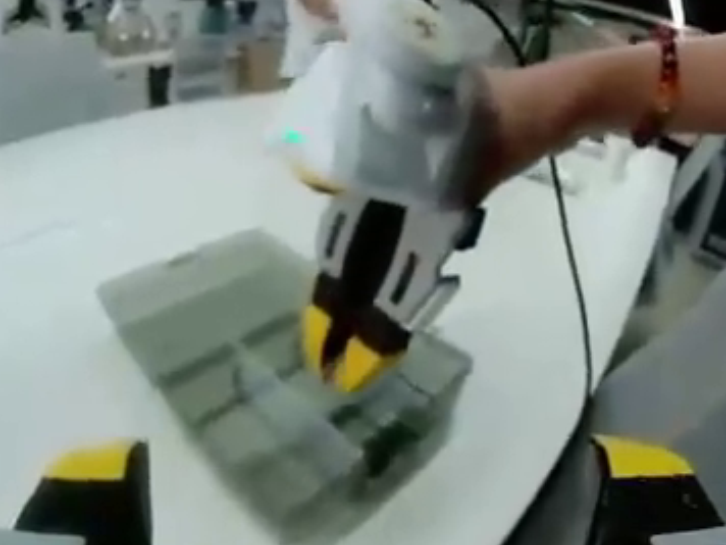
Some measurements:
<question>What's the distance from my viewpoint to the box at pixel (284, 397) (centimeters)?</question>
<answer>23.6 centimeters</answer>
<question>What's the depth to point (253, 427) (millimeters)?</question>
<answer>267 millimeters</answer>
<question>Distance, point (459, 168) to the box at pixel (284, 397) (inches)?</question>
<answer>6.1 inches</answer>
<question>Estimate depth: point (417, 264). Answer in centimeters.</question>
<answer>20.3 centimeters</answer>
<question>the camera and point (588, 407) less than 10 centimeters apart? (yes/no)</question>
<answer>No</answer>
